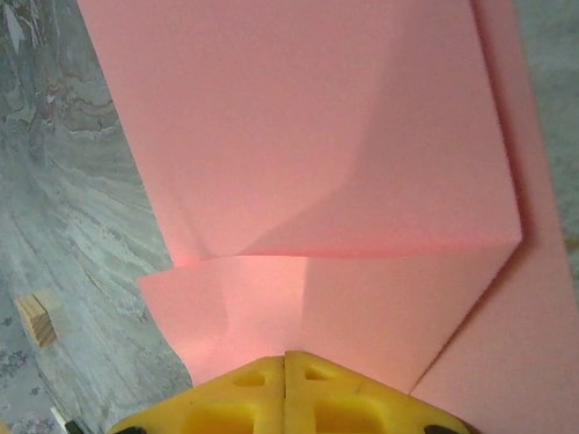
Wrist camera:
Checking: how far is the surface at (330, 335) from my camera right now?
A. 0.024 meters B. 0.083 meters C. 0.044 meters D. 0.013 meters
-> B
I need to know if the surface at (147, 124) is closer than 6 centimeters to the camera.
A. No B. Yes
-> A
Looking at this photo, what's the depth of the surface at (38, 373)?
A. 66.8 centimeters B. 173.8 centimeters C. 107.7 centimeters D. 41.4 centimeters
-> A
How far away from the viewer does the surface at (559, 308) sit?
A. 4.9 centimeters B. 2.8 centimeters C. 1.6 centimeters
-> A
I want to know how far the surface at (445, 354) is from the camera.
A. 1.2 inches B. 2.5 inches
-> B
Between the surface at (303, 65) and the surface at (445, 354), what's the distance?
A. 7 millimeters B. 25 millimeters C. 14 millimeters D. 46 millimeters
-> D
